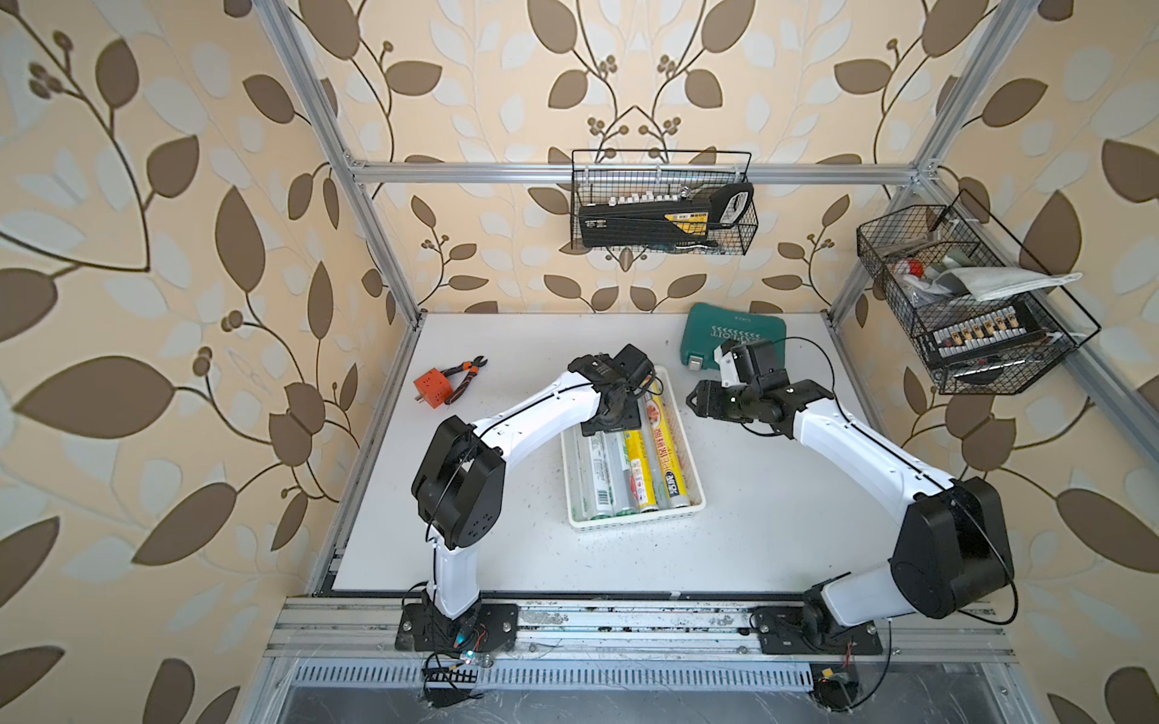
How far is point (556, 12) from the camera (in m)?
0.740
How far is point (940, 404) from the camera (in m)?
0.893
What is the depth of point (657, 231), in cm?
85.7
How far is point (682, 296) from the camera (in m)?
1.213
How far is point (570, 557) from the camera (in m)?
0.840
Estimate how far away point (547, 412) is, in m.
0.559
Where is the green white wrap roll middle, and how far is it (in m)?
(580, 485), 0.872 m
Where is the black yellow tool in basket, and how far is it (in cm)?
(689, 216), 82.3 cm
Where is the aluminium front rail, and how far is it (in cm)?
(301, 630), 76.3 cm
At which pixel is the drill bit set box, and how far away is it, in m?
(1004, 327), 0.668 m
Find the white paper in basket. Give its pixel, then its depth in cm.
(984, 284), 64.5 cm
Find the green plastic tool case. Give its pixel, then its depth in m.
(705, 328), 1.155 m
